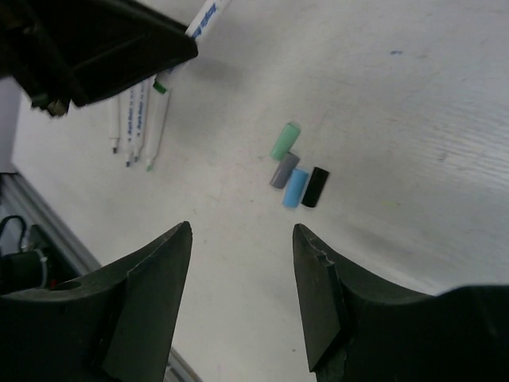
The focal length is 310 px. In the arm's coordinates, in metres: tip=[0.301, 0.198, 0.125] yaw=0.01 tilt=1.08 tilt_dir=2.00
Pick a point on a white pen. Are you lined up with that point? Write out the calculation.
White pen: at (114, 134)
Going straight down, the gripper lands at: (333, 223)
Error right in the picture ~ -0.302 m
Error up in the picture ~ 0.110 m
Picture right, in the arm's axes = (cos(yaw), sin(yaw)) = (cos(0.01), sin(0.01)) = (1.000, 0.010)
Picture up, in the arm's axes = (-sin(yaw), cos(yaw)) = (-0.010, 1.000)
Move = error right * picture right + error up * picture up = -0.302 * (1.000, 0.010) + 0.110 * (-0.010, 1.000) = (-0.303, 0.107) m
Target = tip + move = (0.301, 0.198) + (-0.303, 0.107) = (-0.002, 0.305) m
Distance to move = sqrt((-0.303)**2 + 0.107**2) = 0.321 m
Lined up (within 0.02 m)? 0.321 >= 0.02, so no
